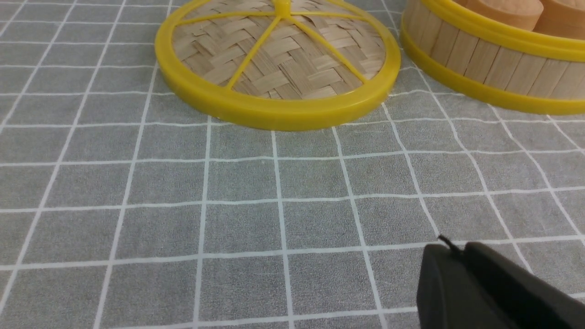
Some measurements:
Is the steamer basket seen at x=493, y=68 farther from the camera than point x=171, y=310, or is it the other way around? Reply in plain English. The steamer basket seen at x=493, y=68, I'd say.
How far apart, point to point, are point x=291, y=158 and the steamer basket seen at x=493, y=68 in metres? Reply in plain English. Close to 0.187m.
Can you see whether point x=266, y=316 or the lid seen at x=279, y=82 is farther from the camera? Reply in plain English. Farther: the lid seen at x=279, y=82
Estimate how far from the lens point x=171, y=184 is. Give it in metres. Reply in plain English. Point x=171, y=184 sits about 0.263m away.
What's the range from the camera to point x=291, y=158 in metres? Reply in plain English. 0.288m.
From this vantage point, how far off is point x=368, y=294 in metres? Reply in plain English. The depth is 0.220m.
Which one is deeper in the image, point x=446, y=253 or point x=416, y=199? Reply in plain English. That would be point x=416, y=199.
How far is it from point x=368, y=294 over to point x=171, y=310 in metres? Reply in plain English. Just about 0.101m.
